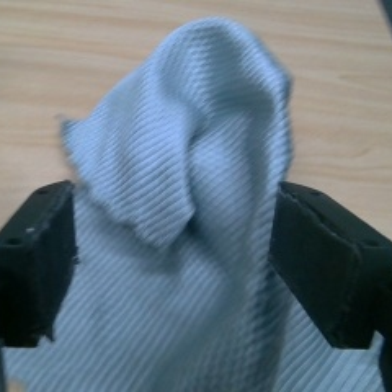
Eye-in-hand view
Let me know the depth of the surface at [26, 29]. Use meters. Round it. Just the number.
0.23

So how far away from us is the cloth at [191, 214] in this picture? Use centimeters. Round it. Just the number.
14

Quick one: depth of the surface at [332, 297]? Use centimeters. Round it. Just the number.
8

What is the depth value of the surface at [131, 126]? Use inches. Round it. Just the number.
6

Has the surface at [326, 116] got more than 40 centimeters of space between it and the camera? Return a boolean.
false

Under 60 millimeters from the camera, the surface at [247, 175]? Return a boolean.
false

